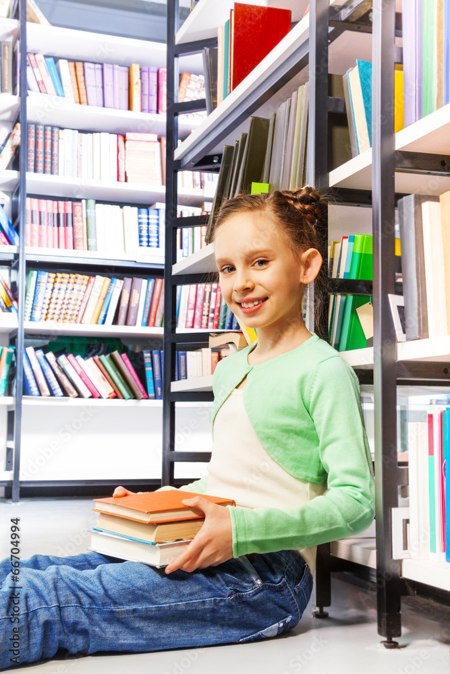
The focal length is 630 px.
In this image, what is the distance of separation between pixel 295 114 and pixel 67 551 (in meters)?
1.17

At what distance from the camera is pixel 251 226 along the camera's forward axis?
104 centimetres

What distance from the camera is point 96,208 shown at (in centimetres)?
299

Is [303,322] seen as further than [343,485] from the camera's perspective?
Yes

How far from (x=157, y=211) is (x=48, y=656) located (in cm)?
246

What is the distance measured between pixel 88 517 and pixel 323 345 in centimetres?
146

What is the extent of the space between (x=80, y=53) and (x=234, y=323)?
5.81 feet

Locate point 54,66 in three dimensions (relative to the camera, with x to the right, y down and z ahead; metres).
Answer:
(-0.80, -1.27, 2.96)

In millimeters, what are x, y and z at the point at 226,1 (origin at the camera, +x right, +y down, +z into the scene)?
(5, -1134, 2125)

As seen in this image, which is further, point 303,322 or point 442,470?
point 303,322

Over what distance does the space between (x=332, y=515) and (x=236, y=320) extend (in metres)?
1.33

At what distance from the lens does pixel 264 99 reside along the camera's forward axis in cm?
165

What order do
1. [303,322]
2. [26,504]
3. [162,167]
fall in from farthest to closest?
[162,167], [26,504], [303,322]

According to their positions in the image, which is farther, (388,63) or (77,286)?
(77,286)

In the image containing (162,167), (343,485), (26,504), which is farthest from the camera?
(162,167)

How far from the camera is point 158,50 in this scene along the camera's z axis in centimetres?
305

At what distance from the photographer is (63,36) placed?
2916 mm

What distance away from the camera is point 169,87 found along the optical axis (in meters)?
2.55

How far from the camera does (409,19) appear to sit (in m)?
1.05

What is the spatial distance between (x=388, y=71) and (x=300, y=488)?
671mm

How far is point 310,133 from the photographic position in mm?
1219

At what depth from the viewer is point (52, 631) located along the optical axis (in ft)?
2.57

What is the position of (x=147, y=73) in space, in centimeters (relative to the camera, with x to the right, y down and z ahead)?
(-38, -130, 311)
